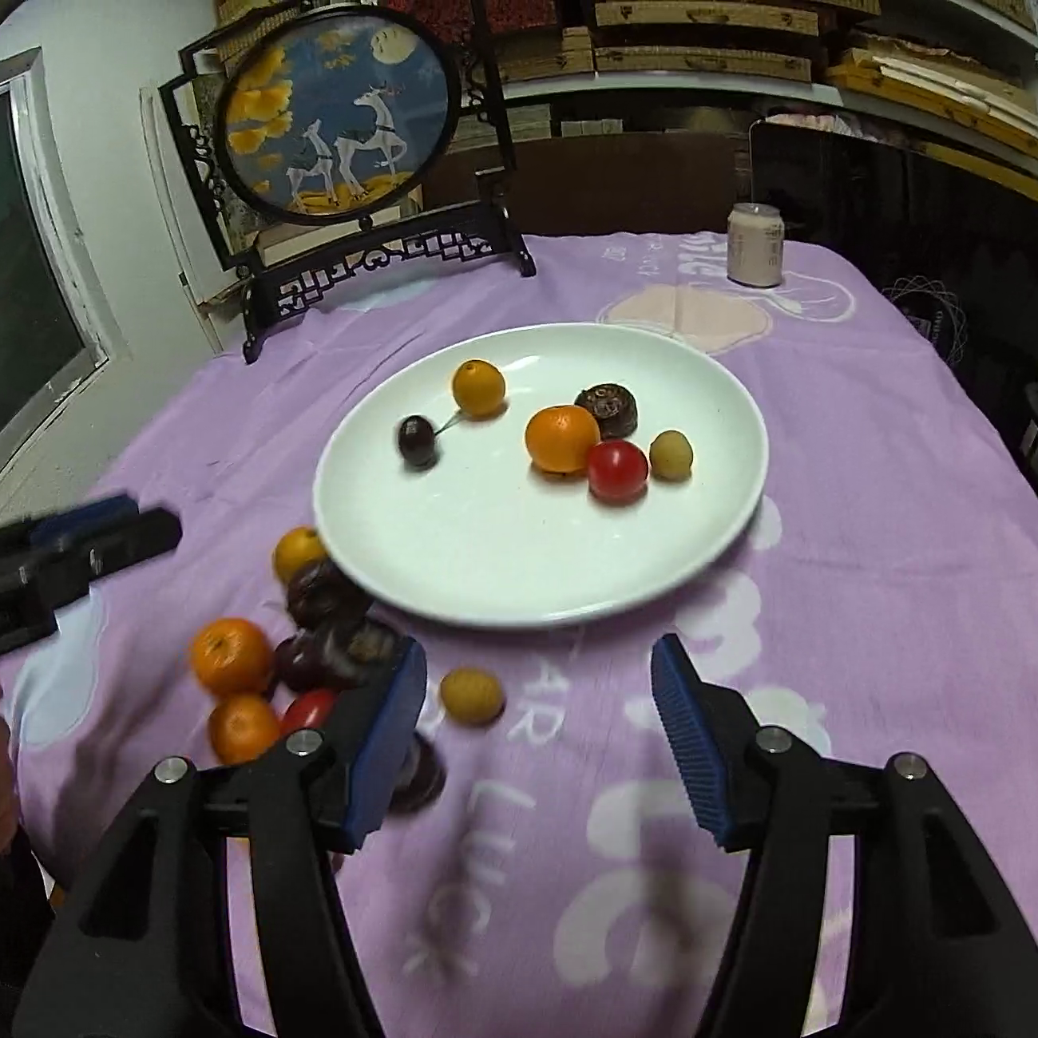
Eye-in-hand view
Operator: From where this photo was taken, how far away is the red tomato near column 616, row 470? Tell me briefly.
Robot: It's 24.4 cm away.
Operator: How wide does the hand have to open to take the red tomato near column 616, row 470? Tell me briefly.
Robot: Maybe 3.2 cm.
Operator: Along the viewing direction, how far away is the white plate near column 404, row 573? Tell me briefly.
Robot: Roughly 24.1 cm.
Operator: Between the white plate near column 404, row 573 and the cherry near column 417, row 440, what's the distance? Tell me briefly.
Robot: Around 8.7 cm, point to point.
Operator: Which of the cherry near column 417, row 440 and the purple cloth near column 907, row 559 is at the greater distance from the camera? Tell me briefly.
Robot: The more distant is the cherry.
